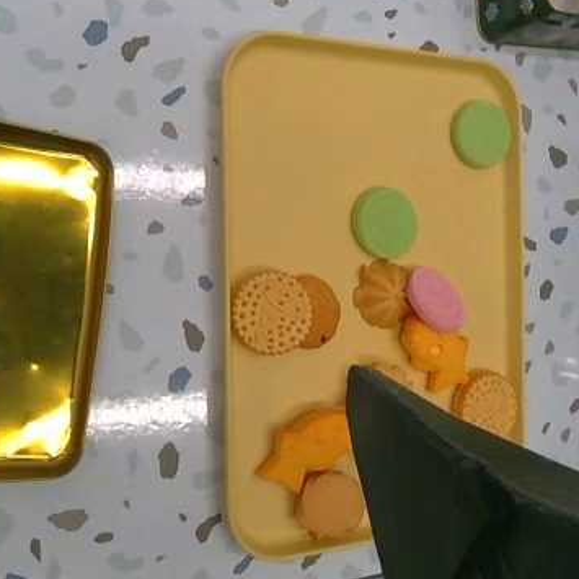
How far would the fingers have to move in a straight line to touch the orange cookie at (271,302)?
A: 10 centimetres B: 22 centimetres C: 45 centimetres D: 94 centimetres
B
